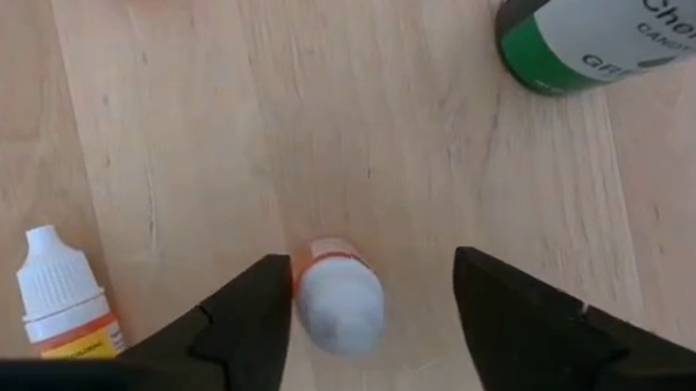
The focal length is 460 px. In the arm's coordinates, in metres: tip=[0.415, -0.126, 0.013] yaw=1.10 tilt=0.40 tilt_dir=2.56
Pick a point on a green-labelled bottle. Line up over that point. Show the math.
Green-labelled bottle: pixel (627, 5)
Spot straight below the gripper: (375, 263)
Gap right in the picture ~ 0.039 m
Gap up in the picture ~ 0.049 m
Picture right, in the arm's axes = (cos(yaw), sin(yaw)) = (cos(1.10), sin(1.10)) = (0.454, 0.891)
Picture up, in the arm's axes = (-sin(yaw), cos(yaw)) = (-0.891, 0.454)
Move = gap right * picture right + gap up * picture up = 0.039 * (0.454, 0.891) + 0.049 * (-0.891, 0.454) = (-0.026, 0.057) m
New position = tip + move = (0.415, -0.126) + (-0.026, 0.057) = (0.389, -0.069) m
Distance to move = sqrt((-0.026)**2 + 0.057**2) = 0.063 m
Lined up before the move (within 0.02 m)? 0.063 >= 0.02, so no
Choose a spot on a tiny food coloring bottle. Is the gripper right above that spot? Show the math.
Tiny food coloring bottle: pixel (340, 305)
Spot straight below the gripper: (375, 263)
Gap right in the picture ~ -0.010 m
Gap up in the picture ~ -0.005 m
Picture right, in the arm's axes = (cos(yaw), sin(yaw)) = (cos(1.10), sin(1.10)) = (0.454, 0.891)
Picture up, in the arm's axes = (-sin(yaw), cos(yaw)) = (-0.891, 0.454)
Move = gap right * picture right + gap up * picture up = -0.010 * (0.454, 0.891) + (-0.005) * (-0.891, 0.454) = (0.000, -0.011) m
New position = tip + move = (0.415, -0.126) + (0.000, -0.011) = (0.415, -0.137) m
Distance to move = sqrt(0.000**2 + (-0.011)**2) = 0.011 m
Lined up (within 0.02 m)? 0.011 < 0.02, so yes
